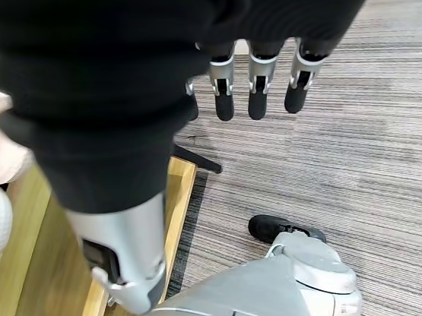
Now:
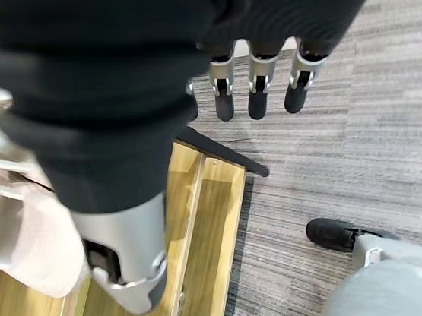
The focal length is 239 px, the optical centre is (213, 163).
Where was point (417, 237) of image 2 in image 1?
[340, 235]
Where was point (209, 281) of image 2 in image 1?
hidden
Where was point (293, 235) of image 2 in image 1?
[238, 228]
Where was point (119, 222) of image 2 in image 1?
on the gripper
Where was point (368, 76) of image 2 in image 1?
[315, 88]
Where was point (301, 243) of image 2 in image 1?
[243, 236]
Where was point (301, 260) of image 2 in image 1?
[242, 252]
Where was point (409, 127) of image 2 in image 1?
[344, 137]
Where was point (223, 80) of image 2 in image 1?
on the gripper
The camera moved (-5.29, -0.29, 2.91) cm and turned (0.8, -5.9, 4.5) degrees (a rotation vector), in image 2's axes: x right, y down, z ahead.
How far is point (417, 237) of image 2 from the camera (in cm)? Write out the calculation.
Match in image 1: (340, 235)
Lens distortion: small
With the camera's turn undone = (340, 235) rotated by (-0.8, 5.9, -4.5) degrees = (380, 232)
Parallax in x = 380 − 417 = -37 px
Pixels from centre = 380 − 213 = 167 px
Depth = (focal length × move right − pixels from centre × move ahead) / parallax = (239 × (-5.29) − 167 × 2.91) / (-37) = (-1264.31 − 485.97) / (-37) = -1750.28 / (-37) = 47.3 cm
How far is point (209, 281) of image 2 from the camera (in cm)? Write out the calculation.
Match in image 1: hidden, so can't triangulate
Depth by eye ≈ 54.6 cm
